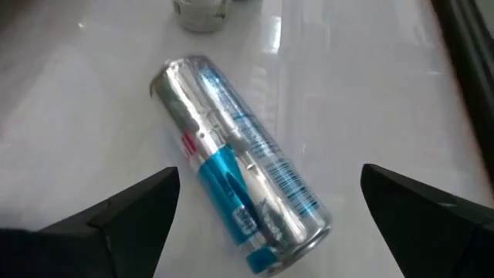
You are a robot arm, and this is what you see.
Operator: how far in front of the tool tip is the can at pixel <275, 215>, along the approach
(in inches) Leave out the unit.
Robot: 0.4
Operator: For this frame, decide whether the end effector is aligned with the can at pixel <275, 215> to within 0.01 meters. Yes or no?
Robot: no
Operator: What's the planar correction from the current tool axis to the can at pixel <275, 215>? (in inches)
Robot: 0.2 right and 1.0 down
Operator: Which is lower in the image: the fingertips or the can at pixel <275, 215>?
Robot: the can at pixel <275, 215>
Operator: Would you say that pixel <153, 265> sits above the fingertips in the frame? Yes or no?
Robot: no
